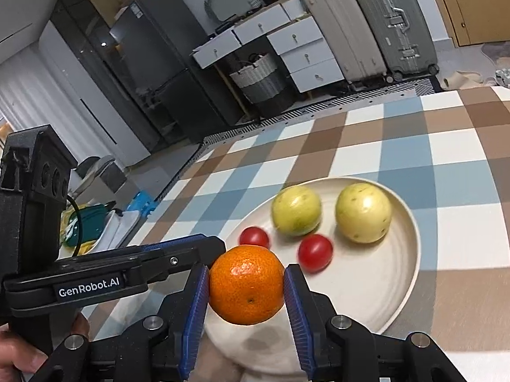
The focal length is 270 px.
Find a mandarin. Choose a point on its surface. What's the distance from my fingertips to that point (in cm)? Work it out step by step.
Where the fingertips would meet: pixel (247, 280), depth ≈ 12.9 cm
Mandarin: pixel (247, 285), depth ≈ 11.3 cm
Forward = object depth - fingertip depth = 11.3 - 12.9 = -1.6 cm
Right of the fingertips ≈ 0.0 cm
Down from the fingertips ≈ -0.3 cm
Distance = sqrt(forward^2 + right^2 + down^2) = sqrt((-1.6)^2 + 0.0^2 + (-0.3)^2) = 1.6 cm
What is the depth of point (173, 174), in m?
2.380
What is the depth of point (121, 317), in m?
0.338
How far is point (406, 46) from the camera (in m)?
1.177
